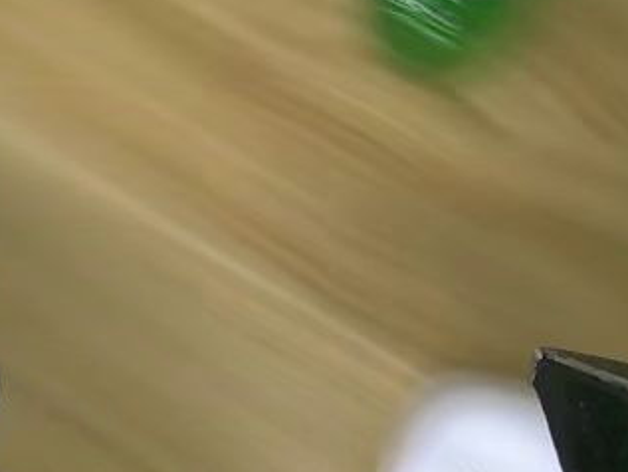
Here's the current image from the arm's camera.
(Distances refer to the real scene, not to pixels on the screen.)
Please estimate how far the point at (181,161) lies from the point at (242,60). approx. 3.4 cm
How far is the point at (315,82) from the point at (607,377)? approx. 15.0 cm
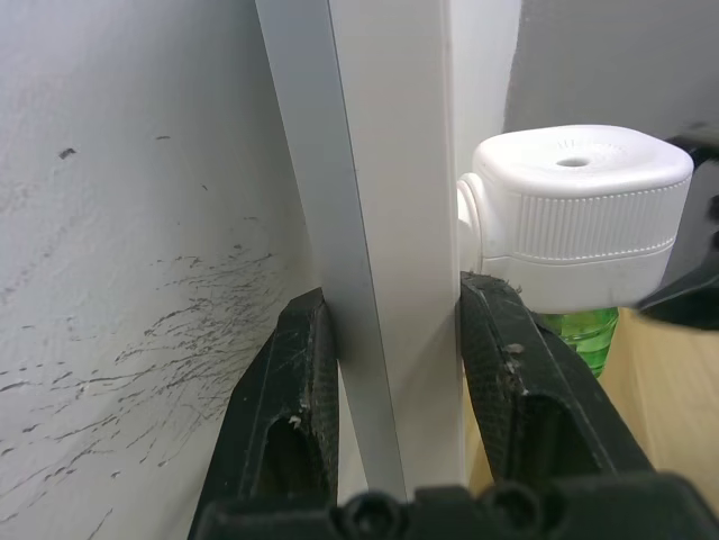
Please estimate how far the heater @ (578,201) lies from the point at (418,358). approx. 4.5 cm
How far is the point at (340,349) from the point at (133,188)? approx. 5.1 cm
